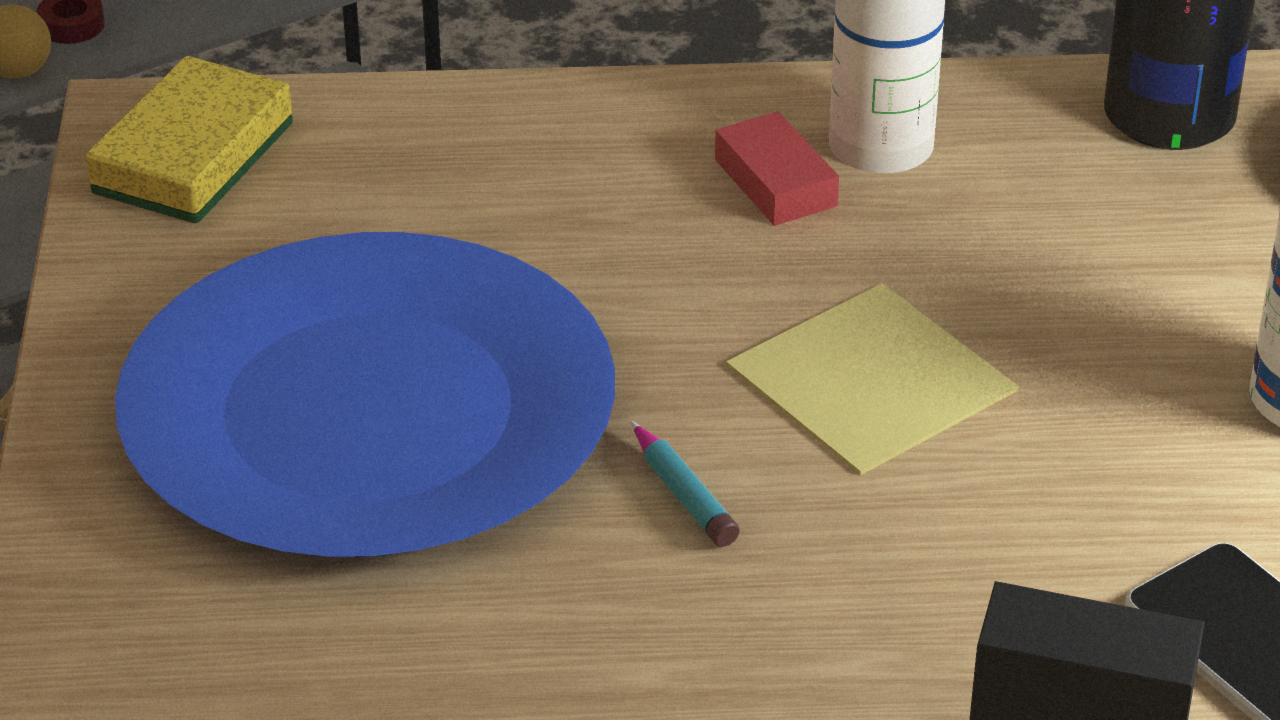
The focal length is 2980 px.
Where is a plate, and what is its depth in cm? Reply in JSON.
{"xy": [365, 394], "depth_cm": 153.4}
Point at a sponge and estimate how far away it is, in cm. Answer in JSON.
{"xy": [190, 139], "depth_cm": 166.5}
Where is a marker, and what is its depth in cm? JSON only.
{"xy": [687, 488], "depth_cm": 146.5}
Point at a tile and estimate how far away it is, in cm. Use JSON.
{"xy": [872, 378], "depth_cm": 154.5}
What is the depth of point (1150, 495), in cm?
148.1
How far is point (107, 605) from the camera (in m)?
1.42
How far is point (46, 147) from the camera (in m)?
3.29
